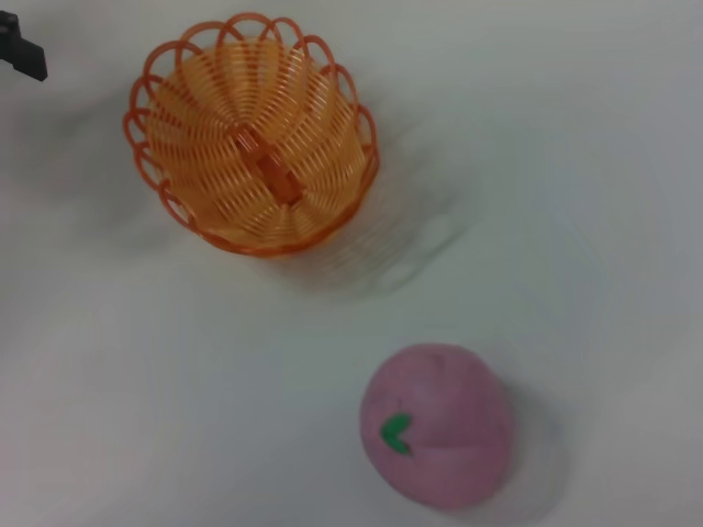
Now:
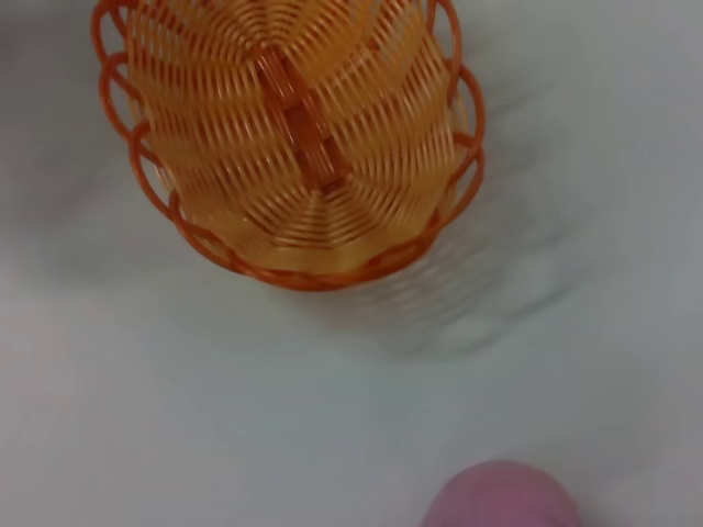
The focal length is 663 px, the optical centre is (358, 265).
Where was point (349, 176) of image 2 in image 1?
[305, 191]
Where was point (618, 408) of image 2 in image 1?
[500, 297]
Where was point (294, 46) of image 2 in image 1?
[257, 121]
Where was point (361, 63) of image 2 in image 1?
[302, 122]
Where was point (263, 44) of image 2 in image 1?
[236, 124]
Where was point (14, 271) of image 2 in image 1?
[92, 297]
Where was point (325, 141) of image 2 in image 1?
[286, 174]
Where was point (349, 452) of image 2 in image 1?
[331, 360]
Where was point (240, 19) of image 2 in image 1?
[218, 111]
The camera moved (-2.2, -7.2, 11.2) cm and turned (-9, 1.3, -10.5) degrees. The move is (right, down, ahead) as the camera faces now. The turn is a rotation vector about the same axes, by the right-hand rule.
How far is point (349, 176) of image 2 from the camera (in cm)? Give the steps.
Match in image 1: (305, 191)
Lens distortion: small
With the camera's turn undone = (305, 191) rotated by (9, -1.3, 10.5) degrees = (313, 73)
Shift in y = 73 - 176 = -103 px
Pixels from centre = 73 - 265 = -192 px
Depth = (focal length * move down - pixels from centre * move ahead) / shift = (663 * (-7.2) - (-192) * 11.2) / (-103) = (-4773.6 - (-2150.4)) / (-103) = -2623.2 / (-103) = 25.5 cm
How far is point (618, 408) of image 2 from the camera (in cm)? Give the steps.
Match in image 1: (500, 297)
Lens distortion: small
With the camera's turn undone = (500, 297) rotated by (9, -1.3, 10.5) degrees = (486, 217)
Shift in y = 217 - 408 = -191 px
Pixels from centre = 217 - 265 = -48 px
Depth = (focal length * move down - pixels from centre * move ahead) / shift = (663 * (-7.2) - (-48) * 11.2) / (-191) = (-4773.6 - (-537.6)) / (-191) = -4236 / (-191) = 22.2 cm
